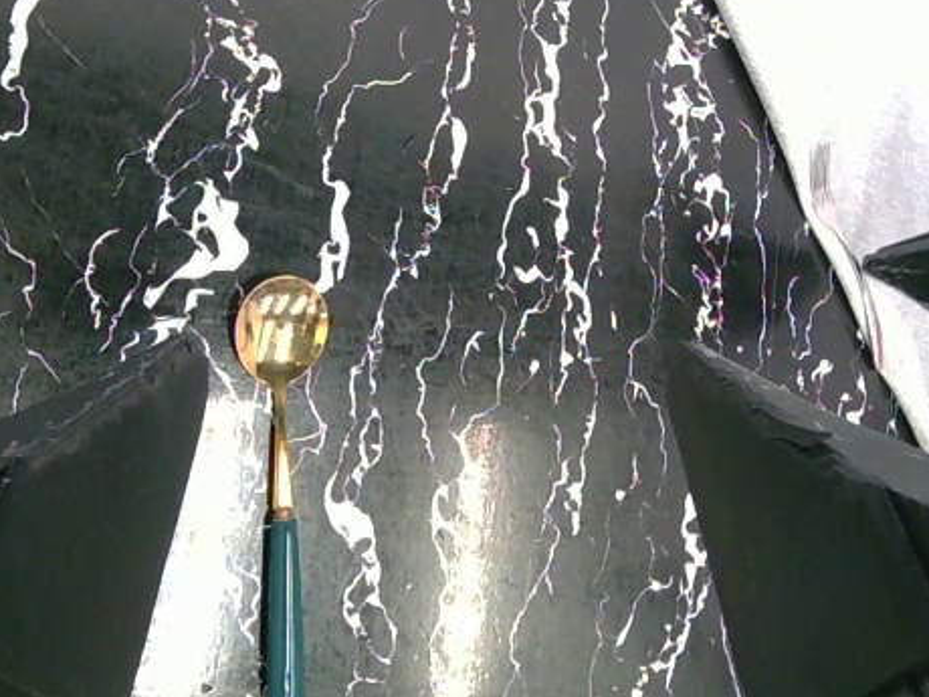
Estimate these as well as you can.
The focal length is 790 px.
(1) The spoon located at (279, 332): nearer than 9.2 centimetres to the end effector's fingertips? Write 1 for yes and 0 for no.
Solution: 0
